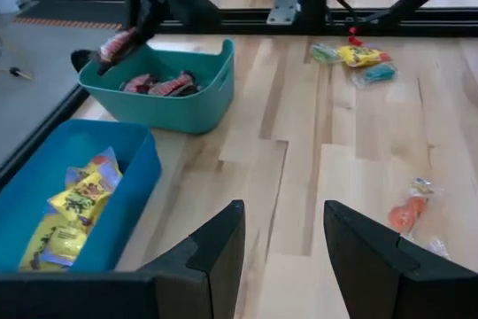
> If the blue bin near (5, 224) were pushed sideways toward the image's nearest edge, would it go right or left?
left
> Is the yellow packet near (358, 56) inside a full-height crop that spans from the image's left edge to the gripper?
no
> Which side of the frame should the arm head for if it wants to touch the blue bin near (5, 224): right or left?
left
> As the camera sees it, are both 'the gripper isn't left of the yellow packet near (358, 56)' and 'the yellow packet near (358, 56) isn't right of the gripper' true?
no
